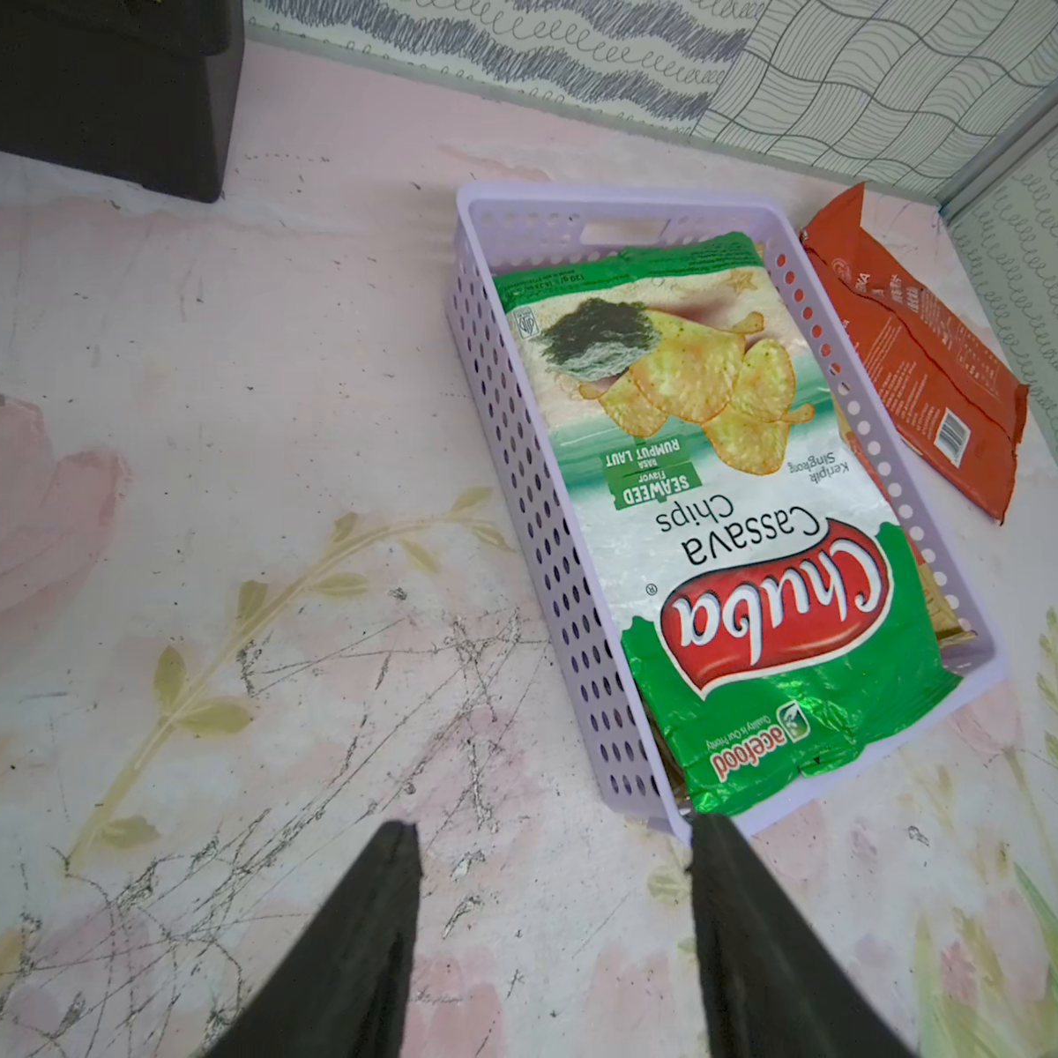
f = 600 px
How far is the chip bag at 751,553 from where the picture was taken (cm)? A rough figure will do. 31 cm.
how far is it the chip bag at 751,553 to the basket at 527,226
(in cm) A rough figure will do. 23 cm.
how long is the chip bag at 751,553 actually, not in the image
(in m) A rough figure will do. 0.29 m.
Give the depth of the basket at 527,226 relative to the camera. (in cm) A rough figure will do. 37 cm.
